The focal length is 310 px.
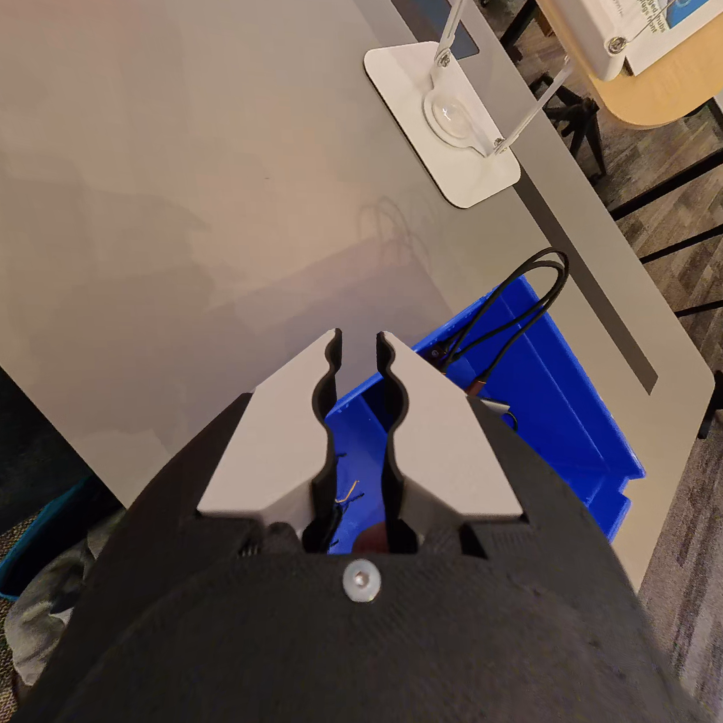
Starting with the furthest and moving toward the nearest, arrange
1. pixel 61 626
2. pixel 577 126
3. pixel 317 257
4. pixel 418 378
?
pixel 577 126 > pixel 61 626 > pixel 317 257 > pixel 418 378

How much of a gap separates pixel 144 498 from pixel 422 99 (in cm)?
52.2

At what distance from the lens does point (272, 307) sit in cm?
28.2

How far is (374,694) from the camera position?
0.127 ft

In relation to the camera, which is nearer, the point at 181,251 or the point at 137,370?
the point at 137,370

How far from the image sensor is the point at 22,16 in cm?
25.1

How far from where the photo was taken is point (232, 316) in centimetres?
26.7

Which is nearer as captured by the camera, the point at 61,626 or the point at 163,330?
the point at 163,330

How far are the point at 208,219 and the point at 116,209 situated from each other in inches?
2.61

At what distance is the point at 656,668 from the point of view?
0.044 meters

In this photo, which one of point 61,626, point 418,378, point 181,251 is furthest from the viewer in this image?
point 61,626

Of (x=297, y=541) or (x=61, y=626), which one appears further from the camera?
(x=61, y=626)

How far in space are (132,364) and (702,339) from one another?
2.997 m

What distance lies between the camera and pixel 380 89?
1.269ft

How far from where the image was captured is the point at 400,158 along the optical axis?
1.251 feet

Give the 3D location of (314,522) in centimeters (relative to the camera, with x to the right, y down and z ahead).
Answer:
(-3.8, 12.9, 25.0)

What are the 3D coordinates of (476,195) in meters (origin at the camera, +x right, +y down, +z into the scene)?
(0.149, -0.218, 0.416)

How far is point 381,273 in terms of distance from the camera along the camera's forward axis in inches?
13.25

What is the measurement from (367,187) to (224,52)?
0.187 metres

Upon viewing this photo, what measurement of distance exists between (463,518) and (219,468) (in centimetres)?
5.4

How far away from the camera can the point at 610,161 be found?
204.3 centimetres

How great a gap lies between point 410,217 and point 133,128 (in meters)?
0.272

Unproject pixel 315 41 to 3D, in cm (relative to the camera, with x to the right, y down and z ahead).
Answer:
(-5.5, -37.0, 36.6)
